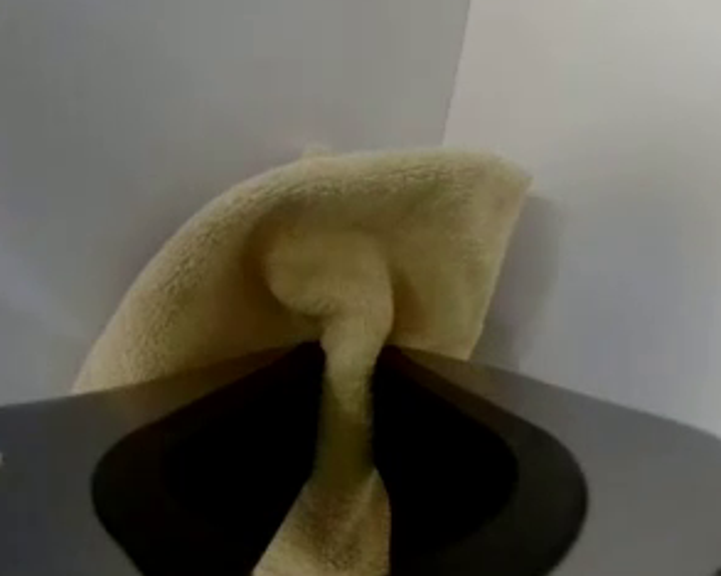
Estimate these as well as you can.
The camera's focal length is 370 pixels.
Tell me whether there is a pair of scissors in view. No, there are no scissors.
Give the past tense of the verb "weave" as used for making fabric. The past tense of "weave" is "wove".
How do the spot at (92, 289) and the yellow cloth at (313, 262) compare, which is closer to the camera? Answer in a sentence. Measured from the camera, the closer of the spot at (92, 289) and the yellow cloth at (313, 262) is the spot at (92, 289).
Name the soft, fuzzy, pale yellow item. It is a piece of plush cloth, like a small towel.
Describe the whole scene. A soft, pale yellow cloth is pinched between two dark gripper fingers, with its upper part fanned out above them. Behind it are plain, pale grey and whitish surfaces that meet along a line near the top.
